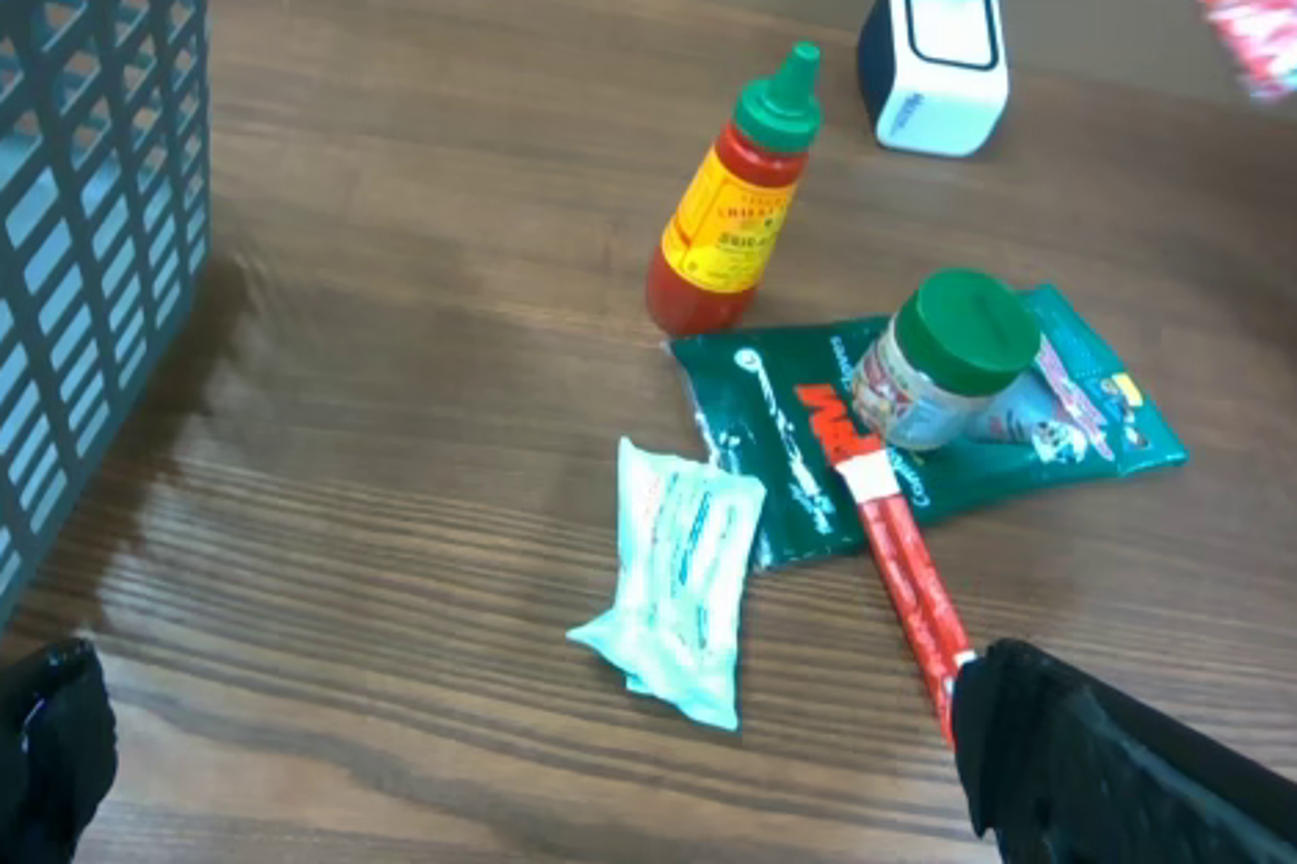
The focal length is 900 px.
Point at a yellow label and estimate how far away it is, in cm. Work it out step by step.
Position in the image: (724, 227)
Edges: (682, 204), (771, 249)
Span in the image = √((771 − 682)² + (249 − 204)²) = 100 px
Actual span ≈ 5.2 cm
Depth = focal length × actual span ÷ span in the image = 900 × 5.2 ÷ 100 = 46.8 cm
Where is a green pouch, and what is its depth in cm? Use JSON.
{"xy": [749, 365], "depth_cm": 50.6}
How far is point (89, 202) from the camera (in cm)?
30.9
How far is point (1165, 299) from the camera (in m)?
0.629
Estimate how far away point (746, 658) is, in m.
0.422
